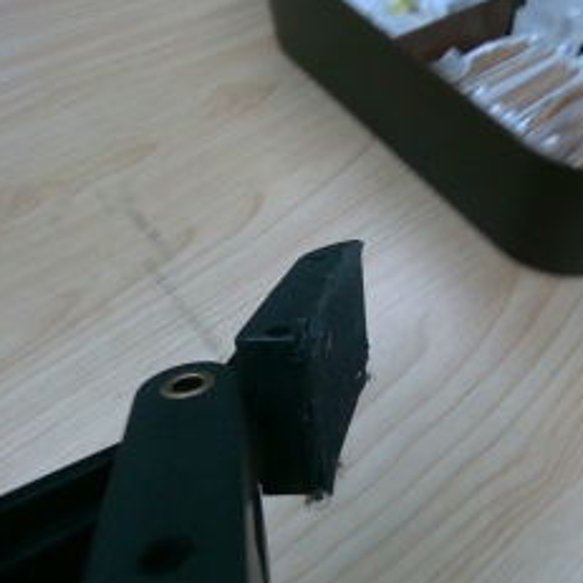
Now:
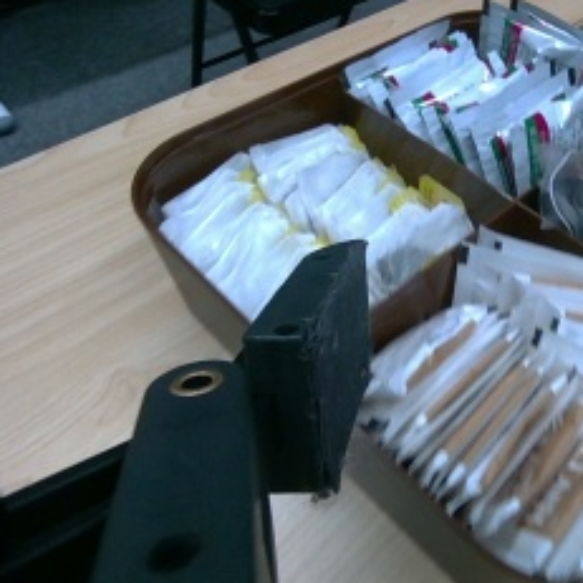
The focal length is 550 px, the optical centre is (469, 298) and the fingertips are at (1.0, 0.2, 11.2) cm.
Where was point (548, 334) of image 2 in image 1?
out of view
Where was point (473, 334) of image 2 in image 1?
[526, 47]
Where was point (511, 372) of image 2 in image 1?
[554, 67]
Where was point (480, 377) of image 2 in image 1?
[529, 68]
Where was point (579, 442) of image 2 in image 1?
out of view
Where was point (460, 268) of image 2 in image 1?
[519, 10]
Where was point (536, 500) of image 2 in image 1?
[571, 141]
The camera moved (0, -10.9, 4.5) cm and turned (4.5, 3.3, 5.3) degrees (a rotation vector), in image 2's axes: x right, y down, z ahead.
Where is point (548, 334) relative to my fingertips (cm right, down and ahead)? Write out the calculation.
In image 1: out of view, so can't triangulate
Depth by eye ≈ 20.7 cm
Right of the camera = (x - centre x) × depth / focal length = (548 - 469) × 20.7 / 550 = 3.0 cm
Down from the camera = (y - centre y) × depth / focal length = (334 - 298) × 20.7 / 550 = 1.4 cm
From the fingertips = (right, down, depth) - fingertips = (3.0, 1.4, 20.7) - (1.0, 0.2, 11.2) = (2.0, 1.2, 9.5) cm
Between the fingers? no
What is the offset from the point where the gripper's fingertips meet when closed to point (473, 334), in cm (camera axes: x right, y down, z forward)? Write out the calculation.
In image 1: (526, 47)
Lens distortion: small
With the camera's turn undone = (526, 47) rotated by (-4.5, -3.3, -5.3) degrees = (472, 96)
Shift in y = 96 - 334 = -238 px
Pixels from centre = 96 - 298 = -202 px
Depth = (focal length × move down - pixels from centre × move ahead) / shift = (550 × (-10.9) - (-202) × 4.5) / (-238) = (-5995 - (-909)) / (-238) = -5086 / (-238) = 21.4 cm
Right of the camera = (x - centre x) × depth / focal length = (473 - 469) × 21.4 / 550 = 0.2 cm
Down from the camera = (y - centre y) × depth / focal length = (334 - 298) × 21.4 / 550 = 1.4 cm
From the fingertips = (right, down, depth) - fingertips = (0.2, 1.4, 21.4) - (1.0, 0.2, 11.2) = (-0.8, 1.2, 10.2) cm
Between the fingers? no
